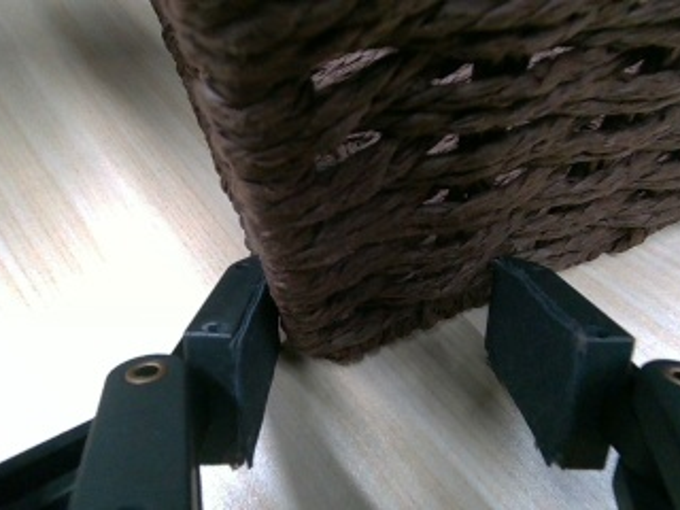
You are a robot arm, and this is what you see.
<question>Looking at this photo, what's the depth of the spot at pixel <130, 202>, in mm? Number only.</question>
<answer>133</answer>
<question>Is the separation between the spot at pixel <3, 158> and the camera under 62 millimetres?</question>
<answer>no</answer>
<question>If I'm looking through this camera, how far away is the spot at pixel <362, 219>, in mm? Number only.</question>
<answer>63</answer>
<question>How far back from the lens is the spot at pixel <358, 275>, in mm? Number only.</question>
<answer>71</answer>
<question>In this photo, does the spot at pixel <676, 149> lie less than 40 millimetres from the point the shot was taken from?</question>
<answer>no</answer>
